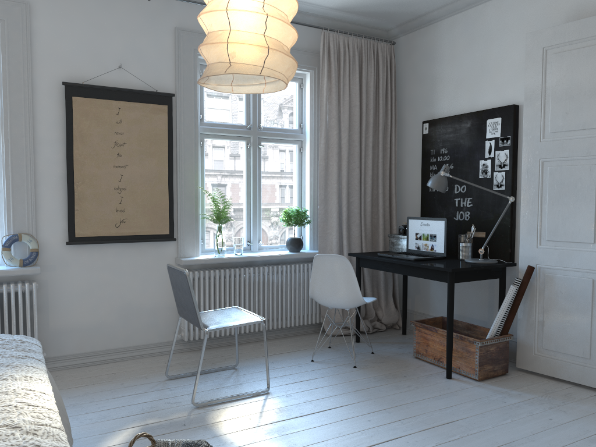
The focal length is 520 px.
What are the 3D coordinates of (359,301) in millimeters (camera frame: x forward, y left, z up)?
(3735, -449, -498)

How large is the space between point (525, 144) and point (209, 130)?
241 cm

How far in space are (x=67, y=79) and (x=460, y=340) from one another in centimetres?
329

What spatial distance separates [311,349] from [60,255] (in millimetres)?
2025

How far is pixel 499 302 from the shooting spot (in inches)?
147

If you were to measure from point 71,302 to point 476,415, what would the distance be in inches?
111

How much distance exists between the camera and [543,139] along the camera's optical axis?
346 cm

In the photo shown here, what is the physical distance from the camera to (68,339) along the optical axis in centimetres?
372

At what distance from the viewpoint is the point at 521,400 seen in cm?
311

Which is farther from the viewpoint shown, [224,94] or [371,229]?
[371,229]

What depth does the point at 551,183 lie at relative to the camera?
3.43 m

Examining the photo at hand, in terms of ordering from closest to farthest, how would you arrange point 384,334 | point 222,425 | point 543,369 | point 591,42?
point 222,425 < point 591,42 < point 543,369 < point 384,334

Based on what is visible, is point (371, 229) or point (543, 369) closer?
point (543, 369)

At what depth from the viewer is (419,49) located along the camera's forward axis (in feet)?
15.3

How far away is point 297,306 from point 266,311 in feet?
0.97

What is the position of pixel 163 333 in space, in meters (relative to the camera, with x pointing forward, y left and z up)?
(4.07, 1.06, -0.79)

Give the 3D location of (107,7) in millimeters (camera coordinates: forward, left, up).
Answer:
(3732, 1374, 1628)

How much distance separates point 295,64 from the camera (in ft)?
5.61

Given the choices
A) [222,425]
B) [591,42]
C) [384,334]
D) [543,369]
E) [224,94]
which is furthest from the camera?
[384,334]

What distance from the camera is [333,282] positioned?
3728mm

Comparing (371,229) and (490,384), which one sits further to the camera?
(371,229)

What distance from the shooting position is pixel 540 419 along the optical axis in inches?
112

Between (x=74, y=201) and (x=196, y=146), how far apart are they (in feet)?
3.30
